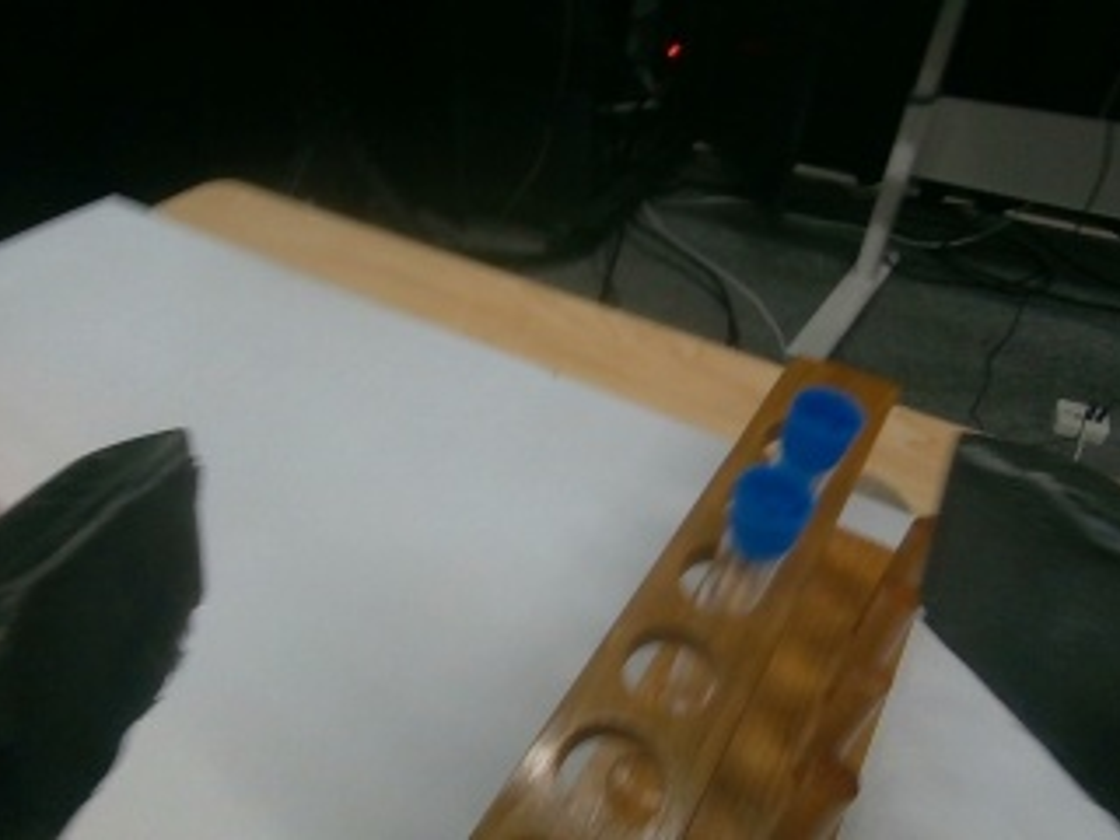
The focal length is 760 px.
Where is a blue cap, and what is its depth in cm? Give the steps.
Location: (775, 498)
Edge pixels: (770, 467), (770, 558)
Size in the image = 558 - 467 = 91 px
True size ≈ 1.9 cm
Distance = focal length × true size / size in the image = 760 × 1.9 / 91 = 15.9 cm
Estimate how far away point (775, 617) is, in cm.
18.5
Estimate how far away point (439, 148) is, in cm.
156.3
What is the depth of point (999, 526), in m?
0.076
